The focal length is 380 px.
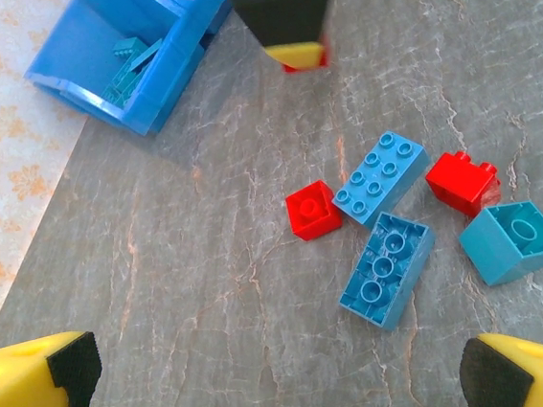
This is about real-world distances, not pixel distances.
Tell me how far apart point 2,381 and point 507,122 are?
27.1cm

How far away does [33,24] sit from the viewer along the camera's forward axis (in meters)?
0.592

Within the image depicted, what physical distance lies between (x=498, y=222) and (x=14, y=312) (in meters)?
0.601

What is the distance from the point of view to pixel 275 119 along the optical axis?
0.363 metres

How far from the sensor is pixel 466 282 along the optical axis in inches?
8.35

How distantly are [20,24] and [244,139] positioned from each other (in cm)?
45.9

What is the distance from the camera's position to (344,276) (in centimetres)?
25.8

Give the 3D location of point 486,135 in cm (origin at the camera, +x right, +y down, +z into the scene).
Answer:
(13.8, -4.4, 23.9)

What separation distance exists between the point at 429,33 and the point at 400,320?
22.1 cm

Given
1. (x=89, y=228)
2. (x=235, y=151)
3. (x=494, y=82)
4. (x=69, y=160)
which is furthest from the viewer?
(x=69, y=160)

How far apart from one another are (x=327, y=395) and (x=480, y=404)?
16.7cm

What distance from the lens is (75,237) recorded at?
50.9 cm

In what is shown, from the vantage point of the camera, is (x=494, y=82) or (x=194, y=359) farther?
(x=194, y=359)

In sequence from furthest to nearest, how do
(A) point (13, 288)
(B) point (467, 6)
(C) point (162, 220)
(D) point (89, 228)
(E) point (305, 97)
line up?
(A) point (13, 288)
(D) point (89, 228)
(C) point (162, 220)
(E) point (305, 97)
(B) point (467, 6)

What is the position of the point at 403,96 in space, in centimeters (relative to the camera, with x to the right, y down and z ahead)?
(10.1, -8.2, 28.8)

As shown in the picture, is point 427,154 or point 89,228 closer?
point 427,154

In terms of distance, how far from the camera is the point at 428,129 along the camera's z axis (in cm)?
26.4

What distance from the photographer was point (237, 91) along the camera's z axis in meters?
0.419

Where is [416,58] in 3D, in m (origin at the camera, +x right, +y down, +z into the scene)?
(0.114, -0.114, 0.295)

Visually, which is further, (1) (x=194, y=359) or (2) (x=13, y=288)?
(2) (x=13, y=288)

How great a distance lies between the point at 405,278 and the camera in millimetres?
211

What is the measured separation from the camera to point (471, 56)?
26.7 centimetres

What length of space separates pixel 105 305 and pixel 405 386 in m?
0.323
